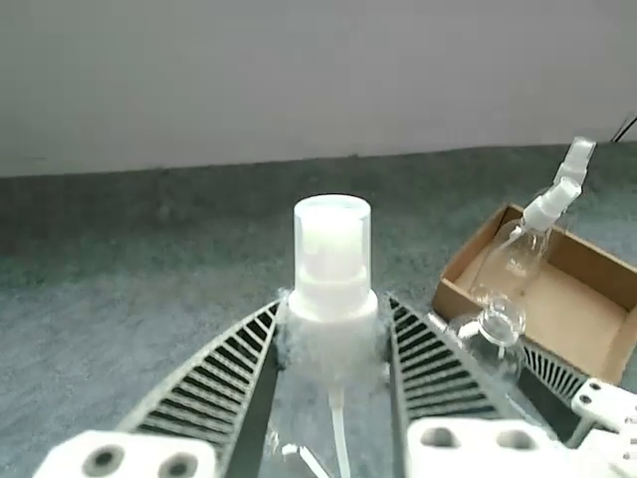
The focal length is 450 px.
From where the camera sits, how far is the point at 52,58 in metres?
0.42

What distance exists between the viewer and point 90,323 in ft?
1.24

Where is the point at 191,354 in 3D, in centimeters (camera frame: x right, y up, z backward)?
(-10.3, -9.5, -36.6)

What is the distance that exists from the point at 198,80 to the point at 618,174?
1.702 ft

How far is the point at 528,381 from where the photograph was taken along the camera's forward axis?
0.24 m

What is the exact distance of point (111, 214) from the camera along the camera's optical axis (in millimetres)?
464

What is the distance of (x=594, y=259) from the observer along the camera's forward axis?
1.472 feet

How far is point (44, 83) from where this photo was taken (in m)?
0.43

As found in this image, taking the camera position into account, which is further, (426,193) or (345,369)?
(426,193)

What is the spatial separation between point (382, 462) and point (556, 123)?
0.53m

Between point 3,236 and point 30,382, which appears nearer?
point 30,382

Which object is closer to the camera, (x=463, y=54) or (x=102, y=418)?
(x=102, y=418)

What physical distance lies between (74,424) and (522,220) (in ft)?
1.23

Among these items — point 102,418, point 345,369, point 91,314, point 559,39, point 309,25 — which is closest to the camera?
point 345,369

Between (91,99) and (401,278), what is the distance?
14.04 inches

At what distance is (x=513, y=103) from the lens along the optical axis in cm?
58.7

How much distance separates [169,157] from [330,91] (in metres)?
0.20

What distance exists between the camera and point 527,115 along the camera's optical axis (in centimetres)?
60.7

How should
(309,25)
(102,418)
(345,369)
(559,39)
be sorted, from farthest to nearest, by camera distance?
(559,39), (309,25), (102,418), (345,369)

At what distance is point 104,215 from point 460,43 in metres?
0.43

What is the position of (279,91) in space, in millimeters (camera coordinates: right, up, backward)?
(-43, 161, -497)

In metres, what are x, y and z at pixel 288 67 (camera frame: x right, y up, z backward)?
(-0.032, 0.181, -0.481)

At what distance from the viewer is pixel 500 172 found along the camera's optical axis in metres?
0.56
